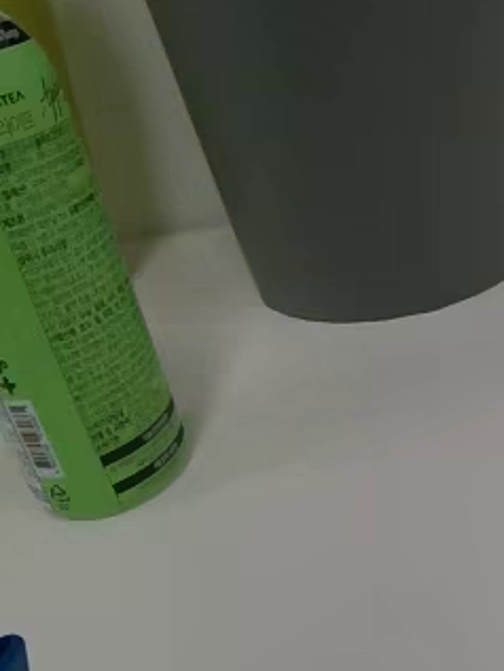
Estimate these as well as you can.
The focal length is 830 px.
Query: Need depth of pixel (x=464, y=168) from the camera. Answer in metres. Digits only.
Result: 0.371
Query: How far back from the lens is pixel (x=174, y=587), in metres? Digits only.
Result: 0.270
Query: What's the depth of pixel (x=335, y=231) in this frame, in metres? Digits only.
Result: 0.387
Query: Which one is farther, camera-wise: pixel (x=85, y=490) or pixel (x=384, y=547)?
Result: pixel (x=85, y=490)
